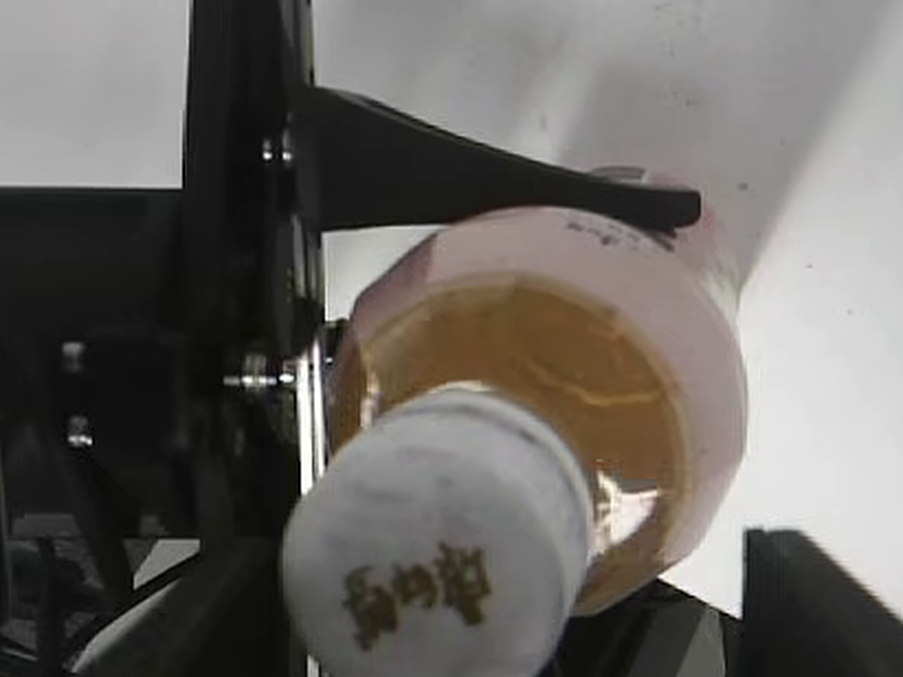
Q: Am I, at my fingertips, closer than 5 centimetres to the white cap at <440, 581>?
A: yep
